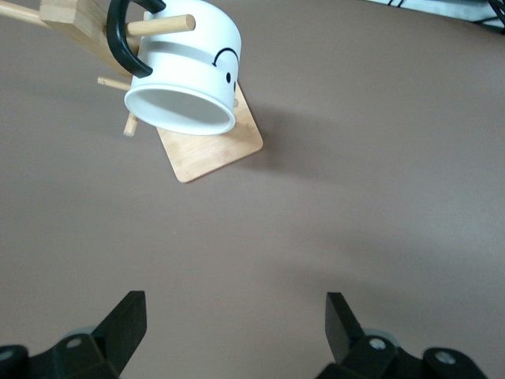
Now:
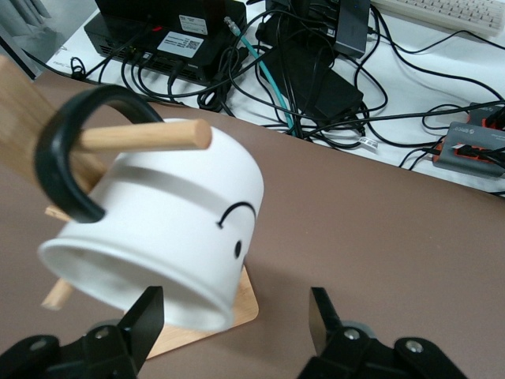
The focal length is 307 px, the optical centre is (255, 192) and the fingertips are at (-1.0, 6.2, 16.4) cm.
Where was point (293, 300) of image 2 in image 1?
[289, 132]
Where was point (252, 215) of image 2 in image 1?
[234, 57]
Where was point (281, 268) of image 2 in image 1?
[278, 109]
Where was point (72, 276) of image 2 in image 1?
[140, 112]
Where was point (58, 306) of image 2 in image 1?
[132, 133]
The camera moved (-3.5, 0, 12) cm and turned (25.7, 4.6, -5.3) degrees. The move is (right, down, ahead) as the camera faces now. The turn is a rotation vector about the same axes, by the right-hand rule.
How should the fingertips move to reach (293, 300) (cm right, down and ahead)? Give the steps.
In image 1: (289, 132)
Lens distortion: small
With the camera's turn undone = (289, 132) rotated by (-25.7, -4.6, 5.3) degrees = (263, 274)
Disparity in x = 263 − 293 = -30 px
Pixels from centre = 263 − 255 = 8 px
Depth = (focal length × move right − pixels from centre × move ahead) / disparity = (307 × (-3.5) − 8 × 12) / (-30) = (-1074.5 − 96) / (-30) = -1170.5 / (-30) = 39.0 cm
Right of the camera = (x − centre x) × depth / focal length = (293 − 255) × 39.0 / 307 = 4.8 cm
Down from the camera = (y − centre y) × depth / focal length = (300 − 192) × 39.0 / 307 = 13.7 cm
From the fingertips = (right, down, depth) − fingertips = (4.8, 13.7, 39.0) − (-1.0, 6.2, 16.4) = (5.8, 7.5, 22.6) cm
Between the fingers? no
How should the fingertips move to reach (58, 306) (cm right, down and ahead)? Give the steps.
In image 1: (132, 133)
Lens distortion: too large to triangulate
Depth by eye ≈ 16.9 cm
Right of the camera = (x − centre x) × depth / focal length = (58 − 255) × 16.9 / 307 = -10.8 cm
Down from the camera = (y − centre y) × depth / focal length = (306 − 192) × 16.9 / 307 = 6.3 cm
From the fingertips = (right, down, depth) − fingertips = (-10.8, 6.3, 16.9) − (-1.0, 6.2, 16.4) = (-9.8, 0.1, 0.5) cm
Between the fingers? no
